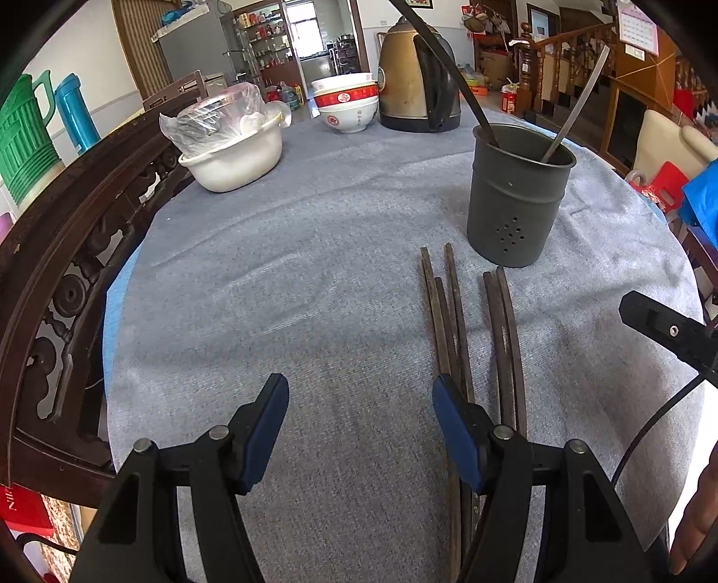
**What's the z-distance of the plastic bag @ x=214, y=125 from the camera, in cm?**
27.5 cm

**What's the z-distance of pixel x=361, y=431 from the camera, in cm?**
15.1 cm

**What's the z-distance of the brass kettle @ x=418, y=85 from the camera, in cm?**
33.1 cm

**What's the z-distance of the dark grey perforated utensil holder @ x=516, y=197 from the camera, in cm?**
15.4 cm

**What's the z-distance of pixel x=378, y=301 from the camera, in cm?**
20.5 cm

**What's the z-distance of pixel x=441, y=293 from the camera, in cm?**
20.0 cm

